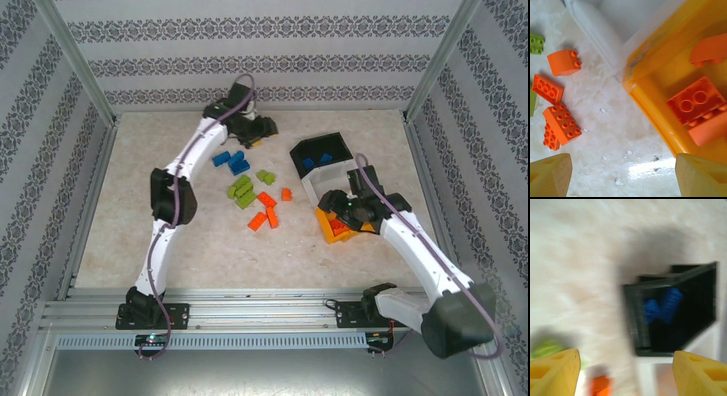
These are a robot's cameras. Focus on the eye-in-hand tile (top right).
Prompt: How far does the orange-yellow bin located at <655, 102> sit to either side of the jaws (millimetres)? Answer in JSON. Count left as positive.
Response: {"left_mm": -33}

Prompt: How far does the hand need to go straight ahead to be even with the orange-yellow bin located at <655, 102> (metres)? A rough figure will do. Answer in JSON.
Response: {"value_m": 0.08}

